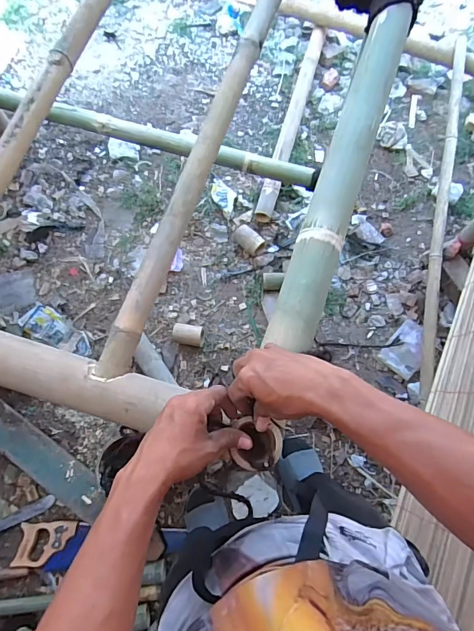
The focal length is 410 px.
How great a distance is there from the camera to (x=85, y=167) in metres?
1.651

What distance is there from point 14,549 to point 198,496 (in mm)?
585

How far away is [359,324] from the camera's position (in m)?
1.460

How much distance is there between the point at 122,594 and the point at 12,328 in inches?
52.50

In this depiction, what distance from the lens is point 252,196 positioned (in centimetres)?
156.9

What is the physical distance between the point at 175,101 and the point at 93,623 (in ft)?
5.921

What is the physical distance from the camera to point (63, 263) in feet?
5.106

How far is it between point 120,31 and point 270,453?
2.002 metres

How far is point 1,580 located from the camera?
4.042ft

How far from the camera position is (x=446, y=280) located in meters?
1.472

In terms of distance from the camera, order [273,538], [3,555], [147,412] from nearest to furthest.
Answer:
[273,538] → [147,412] → [3,555]

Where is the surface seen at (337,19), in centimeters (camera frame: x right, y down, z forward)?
(43.7, -128.6, 176.3)

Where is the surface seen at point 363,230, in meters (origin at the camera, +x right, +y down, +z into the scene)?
(0.479, -0.322, 1.535)

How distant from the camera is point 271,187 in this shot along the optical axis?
1534mm

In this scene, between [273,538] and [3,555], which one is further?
[3,555]

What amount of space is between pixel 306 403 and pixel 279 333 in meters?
0.157

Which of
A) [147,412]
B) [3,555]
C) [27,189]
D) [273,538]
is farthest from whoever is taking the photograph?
[27,189]

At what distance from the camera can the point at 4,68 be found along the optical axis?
5.741ft

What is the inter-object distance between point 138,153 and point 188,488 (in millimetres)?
1281

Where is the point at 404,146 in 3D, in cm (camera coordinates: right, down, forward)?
(68.3, -68.8, 165.2)

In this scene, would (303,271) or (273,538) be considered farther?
(303,271)

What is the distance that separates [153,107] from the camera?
1.704 metres
